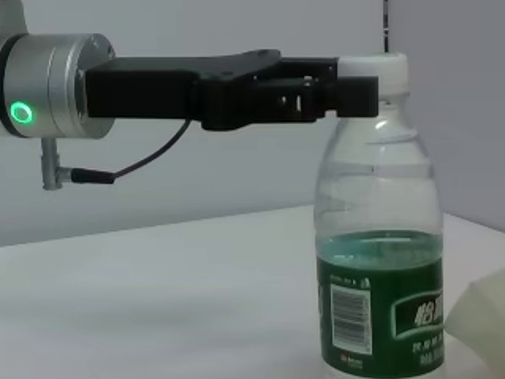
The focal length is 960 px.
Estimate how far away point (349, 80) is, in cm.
44.2
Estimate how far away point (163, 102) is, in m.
0.48
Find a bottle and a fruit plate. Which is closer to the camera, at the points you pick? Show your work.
Bottle: at (375, 200), depth ≈ 44.0 cm
Fruit plate: at (502, 308), depth ≈ 51.4 cm
Compare the depths: 44.0 < 51.4
Closer to the camera: bottle
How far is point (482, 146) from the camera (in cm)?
83.3
